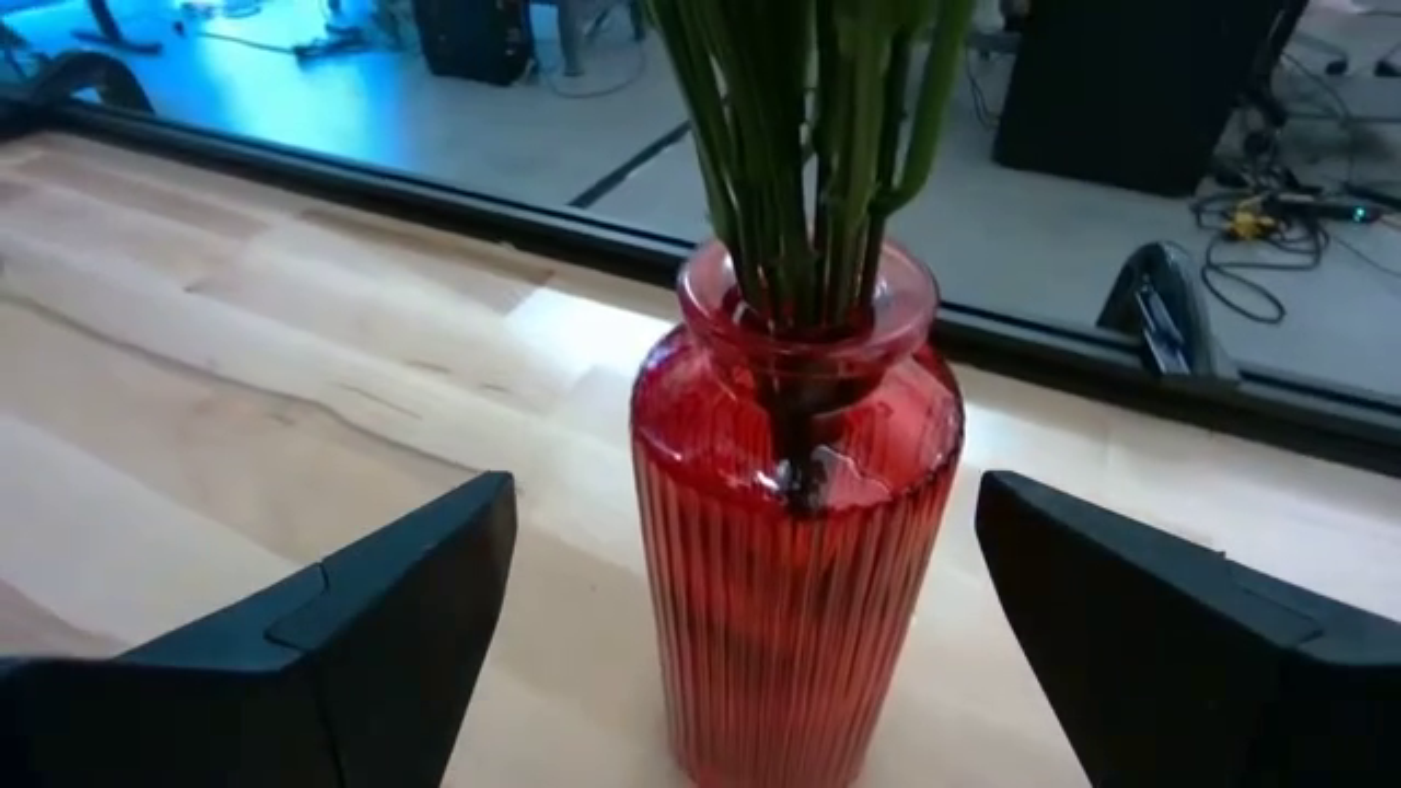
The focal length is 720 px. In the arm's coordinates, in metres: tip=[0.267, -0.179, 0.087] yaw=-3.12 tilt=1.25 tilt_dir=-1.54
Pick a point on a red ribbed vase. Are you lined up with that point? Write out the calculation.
Red ribbed vase: at (793, 546)
Where the gripper would land if lowered straight down: (765, 507)
Offset right in the picture ≈ 0.003 m
Offset up in the picture ≈ -0.011 m
Picture right, in the arm's axes = (cos(yaw), sin(yaw)) = (cos(-3.12), sin(-3.12)) = (-1.000, -0.022)
Picture up, in the arm's axes = (-sin(yaw), cos(yaw)) = (0.022, -1.000)
Move = offset right × picture right + offset up × picture up = 0.003 × (-1.000, -0.022) + (-0.011) × (0.022, -1.000) = (-0.003, 0.011) m
Target = tip + move = (0.267, -0.179) + (-0.003, 0.011) = (0.264, -0.168) m
Distance to move = √((-0.003)² + 0.011²) = 0.011 m
Lined up (within 0.02 m)? 0.011 < 0.02, so yes
